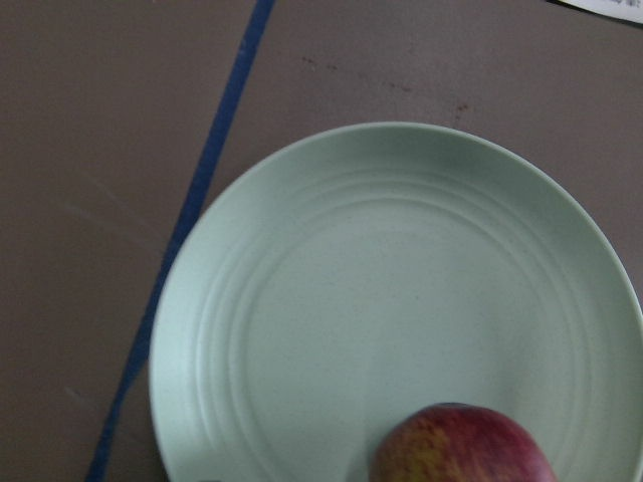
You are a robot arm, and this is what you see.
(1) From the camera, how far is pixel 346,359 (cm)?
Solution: approx. 23.1 centimeters
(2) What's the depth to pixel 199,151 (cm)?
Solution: approx. 25.5 centimeters
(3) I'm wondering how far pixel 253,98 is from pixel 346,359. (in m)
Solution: approx. 0.151 meters
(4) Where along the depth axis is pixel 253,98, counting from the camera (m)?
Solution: approx. 0.261 meters
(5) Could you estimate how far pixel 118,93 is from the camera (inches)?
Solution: approx. 10.2 inches
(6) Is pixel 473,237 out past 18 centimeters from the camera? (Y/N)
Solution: Y
